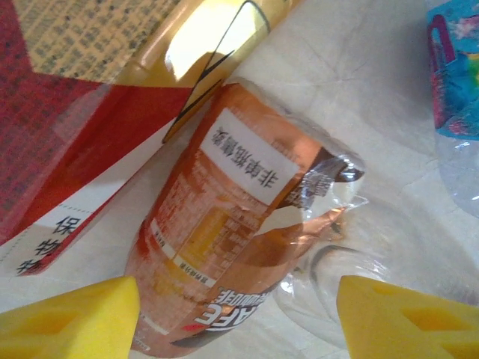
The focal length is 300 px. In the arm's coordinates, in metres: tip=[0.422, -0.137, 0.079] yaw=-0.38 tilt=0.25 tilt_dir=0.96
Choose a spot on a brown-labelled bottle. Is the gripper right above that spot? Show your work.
Brown-labelled bottle: at (224, 240)
Going straight down, the gripper lands at: (237, 291)
Offset right in the picture ≈ -0.003 m
Offset up in the picture ≈ 0.019 m
Picture right, in the arm's axes = (cos(yaw), sin(yaw)) = (cos(-0.38), sin(-0.38)) = (0.929, -0.371)
Picture up, in the arm's axes = (-sin(yaw), cos(yaw)) = (0.371, 0.929)
Move = offset right · picture right + offset up · picture up = -0.003 · (0.929, -0.371) + 0.019 · (0.371, 0.929) = (0.004, 0.019) m
Goal = tip + move = (0.422, -0.137) + (0.004, 0.019) = (0.426, -0.118) m
Length of the move = √(0.004² + 0.019²) = 0.019 m
Lined up (within 0.02 m)? 0.019 < 0.02, so yes
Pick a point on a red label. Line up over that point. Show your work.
Red label: at (90, 113)
Going straight down, the gripper lands at: (237, 291)
Offset right in the picture ≈ -0.036 m
Offset up in the picture ≈ 0.055 m
Picture right, in the arm's axes = (cos(yaw), sin(yaw)) = (cos(-0.38), sin(-0.38)) = (0.929, -0.371)
Picture up, in the arm's axes = (-sin(yaw), cos(yaw)) = (0.371, 0.929)
Move = offset right · picture right + offset up · picture up = -0.036 · (0.929, -0.371) + 0.055 · (0.371, 0.929) = (-0.013, 0.064) m
Goal = tip + move = (0.422, -0.137) + (-0.013, 0.064) = (0.409, -0.073) m
Length of the move = √((-0.013)² + 0.064²) = 0.065 m
Lined up before moving (within 0.02 m)? 0.065 ≥ 0.02, so no
